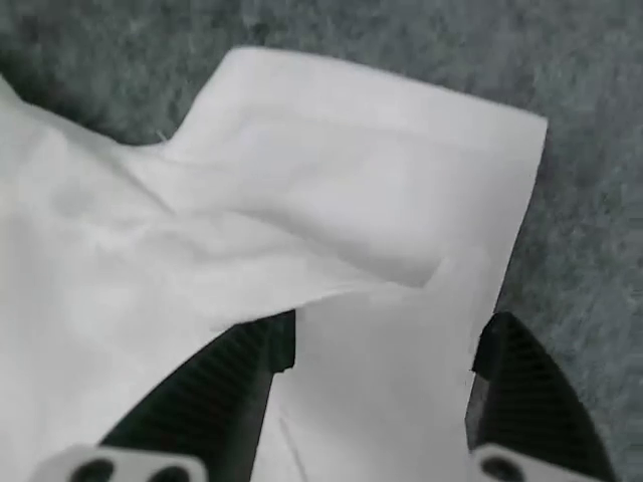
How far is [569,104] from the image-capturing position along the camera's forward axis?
0.517ft

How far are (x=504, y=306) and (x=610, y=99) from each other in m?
0.08

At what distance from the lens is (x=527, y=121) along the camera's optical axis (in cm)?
15.3

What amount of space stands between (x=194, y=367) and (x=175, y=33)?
4.02 inches

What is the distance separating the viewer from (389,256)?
14.6cm

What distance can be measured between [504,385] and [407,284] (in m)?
0.06

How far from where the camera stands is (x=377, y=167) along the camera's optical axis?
0.467 ft

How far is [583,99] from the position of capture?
6.22 inches

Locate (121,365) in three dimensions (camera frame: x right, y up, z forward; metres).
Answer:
(-0.070, -0.041, 0.152)

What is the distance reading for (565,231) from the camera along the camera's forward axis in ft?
0.55

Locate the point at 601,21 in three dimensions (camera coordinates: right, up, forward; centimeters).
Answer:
(9.2, 7.5, 15.4)

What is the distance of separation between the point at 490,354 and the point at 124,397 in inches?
4.64

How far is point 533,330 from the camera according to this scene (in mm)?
172

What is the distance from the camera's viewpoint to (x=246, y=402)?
0.305 feet

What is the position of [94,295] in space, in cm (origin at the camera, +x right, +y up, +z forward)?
(-7.8, -1.8, 14.9)

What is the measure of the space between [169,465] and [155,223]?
8.8 cm

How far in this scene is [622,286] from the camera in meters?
0.17

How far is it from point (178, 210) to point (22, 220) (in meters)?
0.05
